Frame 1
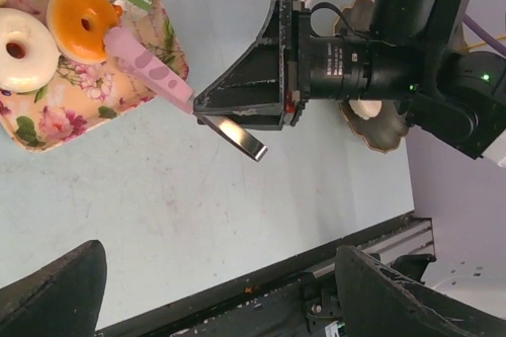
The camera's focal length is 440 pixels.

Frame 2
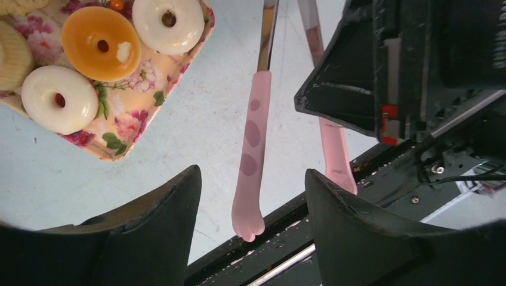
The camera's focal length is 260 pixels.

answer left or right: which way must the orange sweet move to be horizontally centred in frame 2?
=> right
